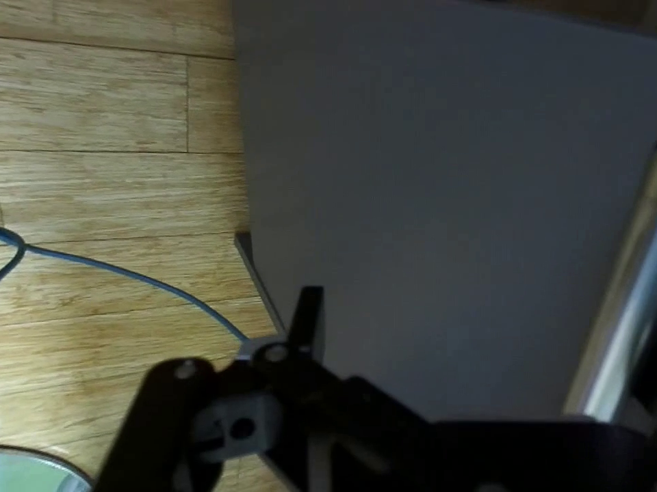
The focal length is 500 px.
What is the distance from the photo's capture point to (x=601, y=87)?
0.658ft

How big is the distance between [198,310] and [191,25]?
0.470 metres

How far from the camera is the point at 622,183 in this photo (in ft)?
0.638

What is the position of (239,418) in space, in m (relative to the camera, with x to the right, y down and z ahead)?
(-0.020, 0.039, 0.115)

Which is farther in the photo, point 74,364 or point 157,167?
point 74,364

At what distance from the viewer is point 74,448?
959 millimetres

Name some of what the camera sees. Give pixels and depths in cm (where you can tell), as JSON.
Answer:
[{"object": "blue cable", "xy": [92, 262]}, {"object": "wooden floor", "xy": [92, 184], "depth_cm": 73.6}, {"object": "steel bar handle", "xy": [647, 288]}]

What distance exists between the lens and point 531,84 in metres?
0.233

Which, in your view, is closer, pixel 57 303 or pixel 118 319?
pixel 57 303

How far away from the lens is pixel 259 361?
11.2 centimetres

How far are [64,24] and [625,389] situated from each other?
708mm

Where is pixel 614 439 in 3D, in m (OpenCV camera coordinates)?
(0.052, 0.035, 0.087)

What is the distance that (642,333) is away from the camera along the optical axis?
128 millimetres

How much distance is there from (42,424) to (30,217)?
0.400 metres

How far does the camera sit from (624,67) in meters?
0.191

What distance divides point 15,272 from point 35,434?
335 mm

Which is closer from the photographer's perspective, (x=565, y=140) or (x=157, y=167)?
(x=565, y=140)

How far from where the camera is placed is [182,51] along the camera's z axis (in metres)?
0.692
